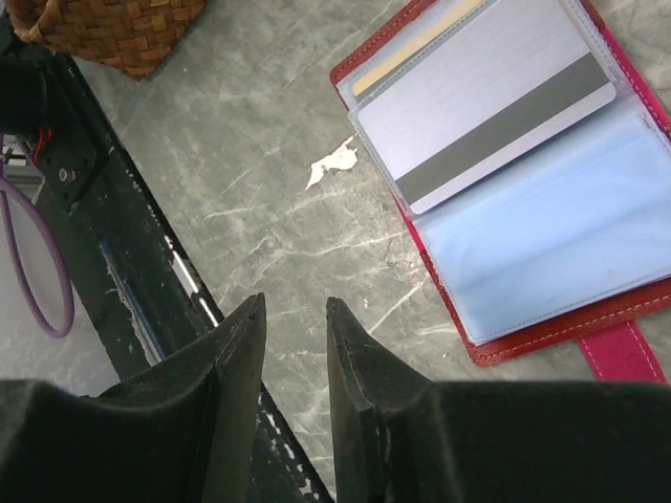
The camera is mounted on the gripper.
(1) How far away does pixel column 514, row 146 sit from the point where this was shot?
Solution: Roughly 0.180 meters from the viewpoint.
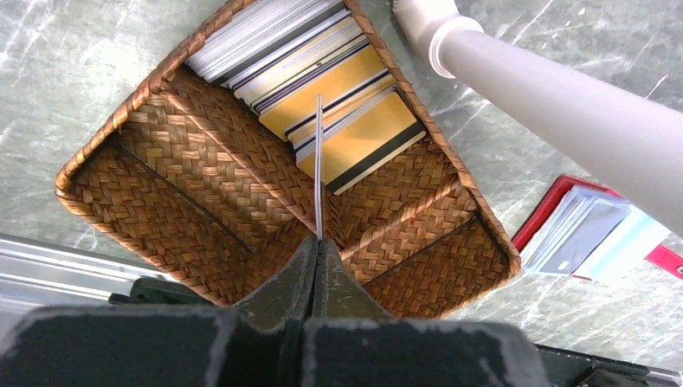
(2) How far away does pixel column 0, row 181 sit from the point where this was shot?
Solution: Roughly 0.274 meters from the viewpoint.
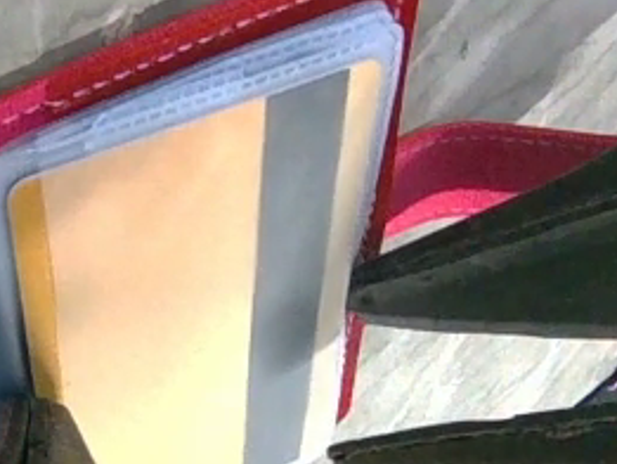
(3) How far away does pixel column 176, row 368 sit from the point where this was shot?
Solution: Roughly 0.154 meters from the viewpoint.
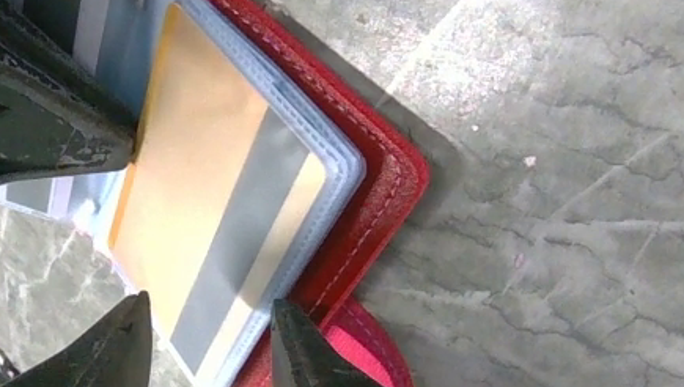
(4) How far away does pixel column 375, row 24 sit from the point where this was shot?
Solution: Roughly 0.123 meters from the viewpoint.
